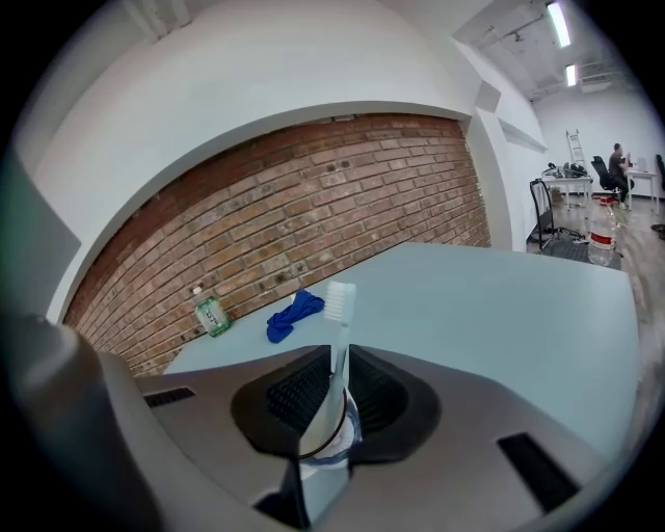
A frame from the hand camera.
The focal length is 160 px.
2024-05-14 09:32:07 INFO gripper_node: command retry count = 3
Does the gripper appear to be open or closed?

It appears to be open.

Which is nearer to us in this shot, the surface at (323, 244) or the surface at (427, 300)?

the surface at (427, 300)

Report the point-to-point distance between the toothbrush at (340, 307) and the surface at (283, 282).

604 mm

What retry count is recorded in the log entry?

3

depth of the surface at (281, 131) relative to the toothbrush at (340, 307), how much more

436 mm

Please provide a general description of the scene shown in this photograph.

A wrist-mounted or hand-held gripper is positioned over a pale tabletop, with a white toothbrush standing upright near its jaws. A bottle containing green liquid and a crumpled blue cloth lie further back, in front of a brick wall. To the right, a room with white walls contains desks, chairs, a ladder and a seated person.

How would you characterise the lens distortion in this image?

Strong fisheye distortion with dark corners.

